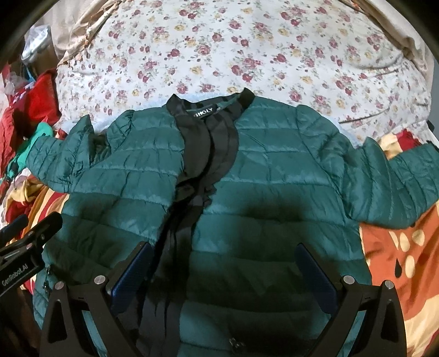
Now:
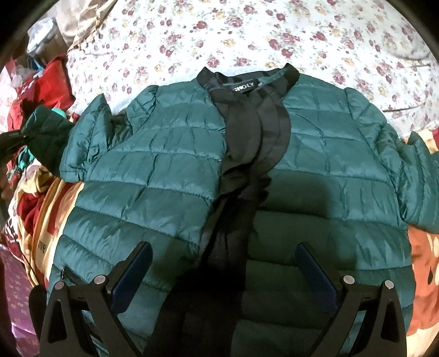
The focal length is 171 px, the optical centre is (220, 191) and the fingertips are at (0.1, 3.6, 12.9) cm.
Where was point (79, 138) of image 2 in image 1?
[66, 154]
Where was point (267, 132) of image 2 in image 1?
[218, 151]
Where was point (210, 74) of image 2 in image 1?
[177, 101]
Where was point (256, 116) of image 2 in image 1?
[208, 138]
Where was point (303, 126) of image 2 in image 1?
[250, 143]
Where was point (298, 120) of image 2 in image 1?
[246, 139]
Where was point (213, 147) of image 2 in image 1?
[172, 165]
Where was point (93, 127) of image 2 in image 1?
[79, 145]
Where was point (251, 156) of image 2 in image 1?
[199, 172]
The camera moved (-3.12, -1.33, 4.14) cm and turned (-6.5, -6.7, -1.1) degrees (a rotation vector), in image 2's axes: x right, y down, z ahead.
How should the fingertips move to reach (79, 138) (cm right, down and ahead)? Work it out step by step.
In image 1: (66, 154)
Lens distortion: too large to triangulate
Depth ≈ 18.2 cm
Right of the camera ≈ -21.3 cm
Down from the camera ≈ -8.0 cm
From the fingertips = (right, down, depth) − fingertips = (-21.3, -8.0, 18.2) − (0.1, 3.6, 12.9) = (-21.4, -11.6, 5.3) cm
Would closing now pinch that exact spot? no
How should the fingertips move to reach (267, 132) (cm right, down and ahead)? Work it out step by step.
In image 1: (218, 151)
Lens distortion: too large to triangulate
Depth ≈ 19.0 cm
Right of the camera ≈ 5.7 cm
Down from the camera ≈ -7.0 cm
From the fingertips = (right, down, depth) − fingertips = (5.7, -7.0, 19.0) − (0.1, 3.6, 12.9) = (5.6, -10.6, 6.1) cm
Would closing now pinch that exact spot? no
